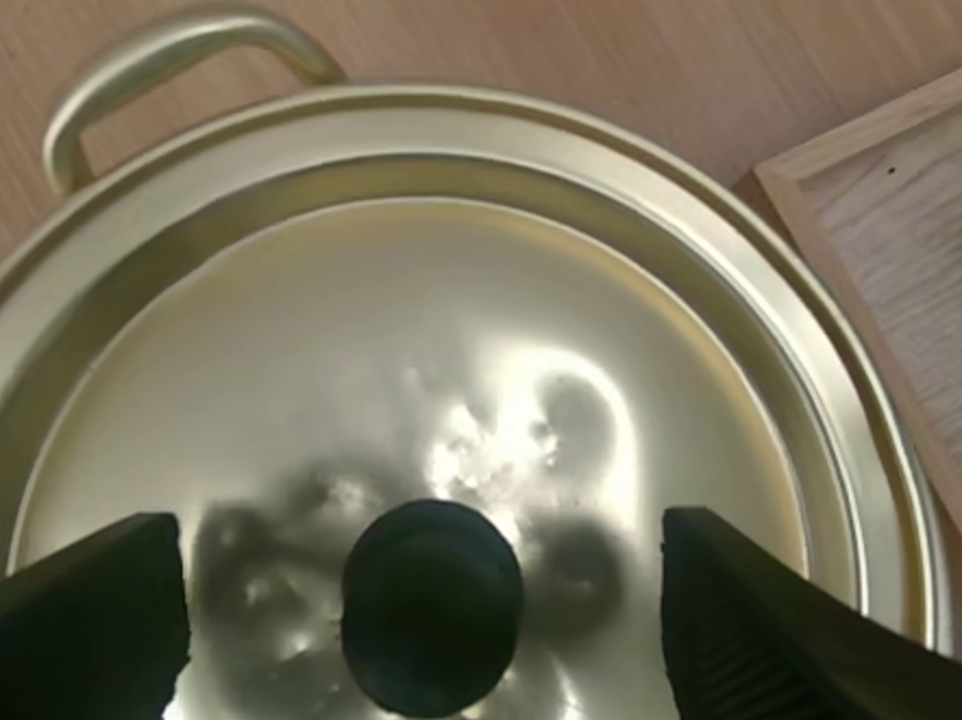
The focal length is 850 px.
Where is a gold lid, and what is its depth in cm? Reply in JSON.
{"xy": [455, 338], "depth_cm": 14.7}
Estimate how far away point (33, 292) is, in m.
0.135
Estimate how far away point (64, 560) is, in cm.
9.4
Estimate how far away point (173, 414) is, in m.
0.143
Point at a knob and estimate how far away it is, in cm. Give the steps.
Position in the image: (434, 607)
Opposite edges: (432, 499), (432, 718)
Size in pixels = 718 - 499 = 219 px
Physical size ≈ 3.2 cm
Depth = focal length × physical size / size in pixels = 850 × 3.2 / 219 = 12.4 cm
